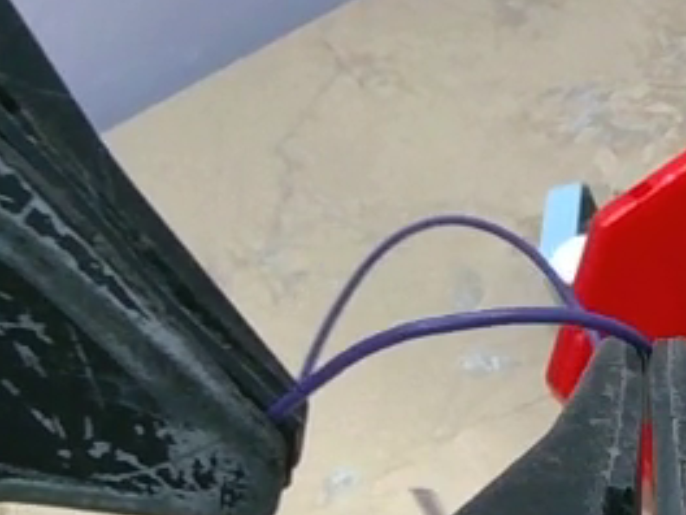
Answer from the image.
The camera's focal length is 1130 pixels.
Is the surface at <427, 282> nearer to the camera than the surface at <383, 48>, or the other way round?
the surface at <427, 282>
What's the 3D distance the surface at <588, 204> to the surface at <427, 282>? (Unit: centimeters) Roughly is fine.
8 centimetres
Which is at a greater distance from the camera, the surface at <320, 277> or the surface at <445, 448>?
the surface at <320, 277>
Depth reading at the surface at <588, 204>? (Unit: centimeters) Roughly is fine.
45 centimetres
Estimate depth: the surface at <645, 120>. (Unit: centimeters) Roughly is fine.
51 centimetres
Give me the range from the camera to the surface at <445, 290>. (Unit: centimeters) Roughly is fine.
48 centimetres
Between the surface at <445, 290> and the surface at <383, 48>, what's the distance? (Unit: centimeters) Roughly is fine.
21 centimetres
